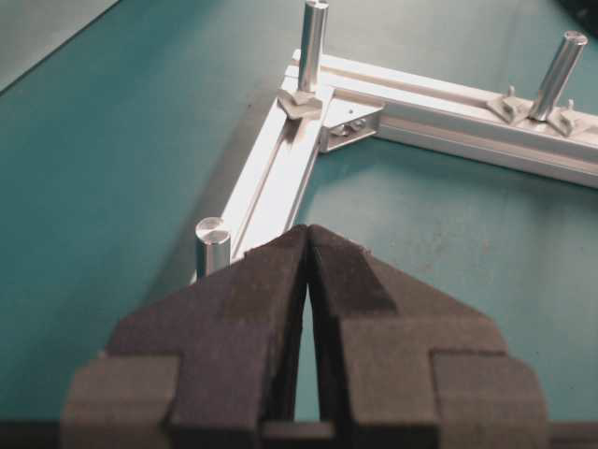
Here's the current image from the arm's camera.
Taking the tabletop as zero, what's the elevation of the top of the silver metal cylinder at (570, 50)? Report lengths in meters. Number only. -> 0.085
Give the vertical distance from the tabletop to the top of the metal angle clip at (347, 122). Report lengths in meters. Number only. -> 0.023
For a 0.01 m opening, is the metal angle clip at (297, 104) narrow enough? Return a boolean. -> False
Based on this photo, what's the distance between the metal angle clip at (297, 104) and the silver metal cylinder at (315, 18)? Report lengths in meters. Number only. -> 0.047
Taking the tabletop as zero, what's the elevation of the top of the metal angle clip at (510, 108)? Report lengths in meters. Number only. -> 0.034
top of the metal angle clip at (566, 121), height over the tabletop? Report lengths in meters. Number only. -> 0.035
